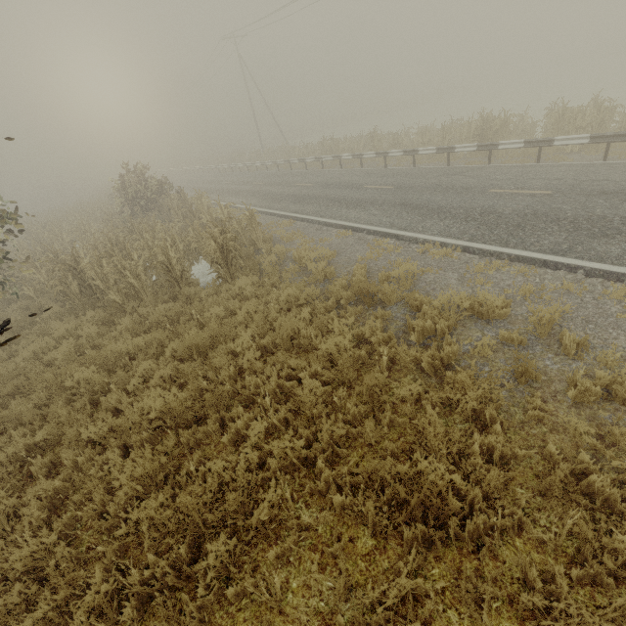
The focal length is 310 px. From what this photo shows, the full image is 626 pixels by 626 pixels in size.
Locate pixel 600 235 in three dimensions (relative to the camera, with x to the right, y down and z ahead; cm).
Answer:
(610, -165, 665)

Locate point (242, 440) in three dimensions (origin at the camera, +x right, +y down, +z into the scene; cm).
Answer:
(-109, 197, 482)

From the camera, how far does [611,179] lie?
885cm

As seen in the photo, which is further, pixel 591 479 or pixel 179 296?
pixel 179 296

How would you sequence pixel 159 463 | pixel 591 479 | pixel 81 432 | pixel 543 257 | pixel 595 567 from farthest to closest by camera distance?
pixel 543 257 → pixel 81 432 → pixel 159 463 → pixel 591 479 → pixel 595 567

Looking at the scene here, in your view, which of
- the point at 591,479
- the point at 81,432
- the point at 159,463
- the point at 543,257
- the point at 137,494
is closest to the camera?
the point at 591,479

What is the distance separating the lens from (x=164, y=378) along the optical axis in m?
6.10

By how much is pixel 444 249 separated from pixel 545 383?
431 cm

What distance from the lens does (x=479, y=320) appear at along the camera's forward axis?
5637 mm

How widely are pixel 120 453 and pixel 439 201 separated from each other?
11067mm

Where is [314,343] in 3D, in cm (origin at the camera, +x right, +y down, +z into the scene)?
(3, 59, 602)

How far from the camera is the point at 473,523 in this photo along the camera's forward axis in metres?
3.08

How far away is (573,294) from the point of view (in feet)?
18.5

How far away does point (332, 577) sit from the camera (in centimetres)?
321

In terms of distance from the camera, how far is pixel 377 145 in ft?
65.0

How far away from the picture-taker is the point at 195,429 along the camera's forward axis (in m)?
5.02

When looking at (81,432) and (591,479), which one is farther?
(81,432)

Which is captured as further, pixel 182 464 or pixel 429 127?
pixel 429 127

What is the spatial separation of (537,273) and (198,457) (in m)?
7.06

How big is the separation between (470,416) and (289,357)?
3.07m

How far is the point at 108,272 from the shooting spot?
9078mm
